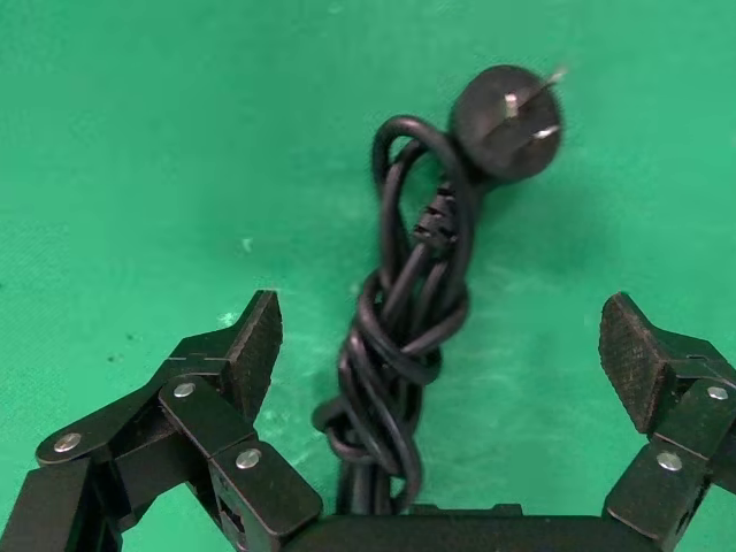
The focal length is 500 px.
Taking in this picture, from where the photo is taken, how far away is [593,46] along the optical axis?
0.562 ft

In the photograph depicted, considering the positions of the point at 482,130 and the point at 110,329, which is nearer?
the point at 482,130

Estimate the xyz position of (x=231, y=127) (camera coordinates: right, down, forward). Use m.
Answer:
(-0.049, -0.054, 0.188)

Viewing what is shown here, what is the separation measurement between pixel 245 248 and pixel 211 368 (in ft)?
0.28

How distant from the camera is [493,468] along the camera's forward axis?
20.5cm

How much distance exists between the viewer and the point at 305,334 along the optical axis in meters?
0.20

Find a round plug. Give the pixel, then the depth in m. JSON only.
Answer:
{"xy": [506, 121], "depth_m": 0.148}

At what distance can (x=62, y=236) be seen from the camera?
7.82 inches

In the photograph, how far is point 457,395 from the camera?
199mm

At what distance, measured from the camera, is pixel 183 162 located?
19.1cm

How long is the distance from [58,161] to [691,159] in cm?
23.4

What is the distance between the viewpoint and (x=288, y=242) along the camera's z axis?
19.4 centimetres

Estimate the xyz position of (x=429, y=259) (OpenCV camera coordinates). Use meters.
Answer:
(0.020, -0.005, 0.161)

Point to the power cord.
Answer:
[411,317]

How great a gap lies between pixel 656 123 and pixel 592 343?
0.281 feet

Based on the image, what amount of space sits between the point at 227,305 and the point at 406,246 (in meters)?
0.08

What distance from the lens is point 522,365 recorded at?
19.4 centimetres
